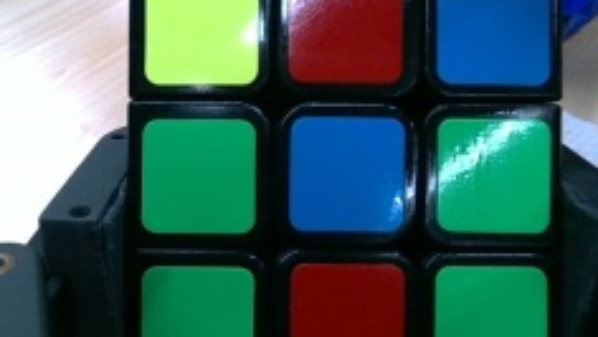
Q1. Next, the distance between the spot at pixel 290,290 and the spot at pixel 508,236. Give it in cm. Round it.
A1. 3 centimetres

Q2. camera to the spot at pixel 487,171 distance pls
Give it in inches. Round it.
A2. 3 inches

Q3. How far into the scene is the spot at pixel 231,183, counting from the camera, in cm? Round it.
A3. 8 centimetres

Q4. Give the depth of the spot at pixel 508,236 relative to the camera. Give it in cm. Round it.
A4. 8 centimetres

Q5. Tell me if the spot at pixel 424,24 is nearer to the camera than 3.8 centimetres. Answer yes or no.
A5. no

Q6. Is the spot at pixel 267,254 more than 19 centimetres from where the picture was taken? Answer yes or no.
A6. no

